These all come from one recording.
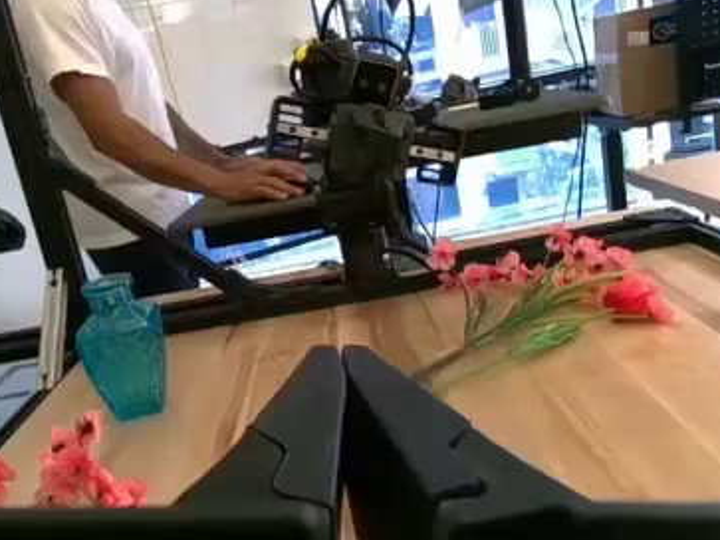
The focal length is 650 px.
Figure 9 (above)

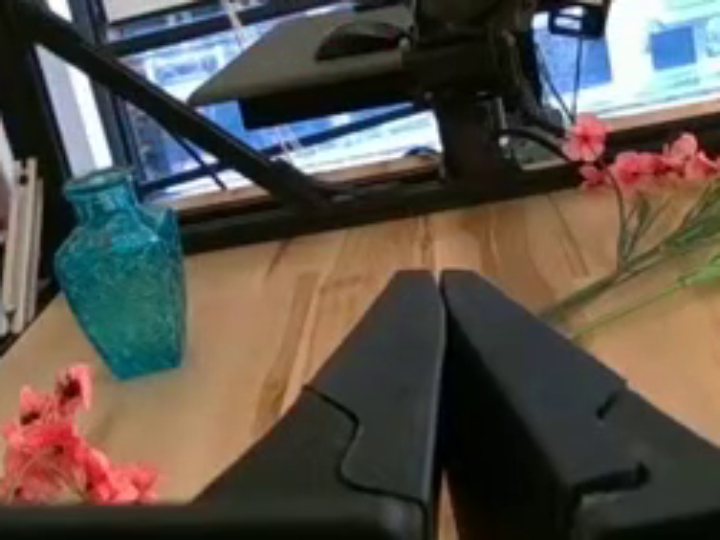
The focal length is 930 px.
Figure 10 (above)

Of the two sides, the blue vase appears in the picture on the left.
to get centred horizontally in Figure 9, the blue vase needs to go right.
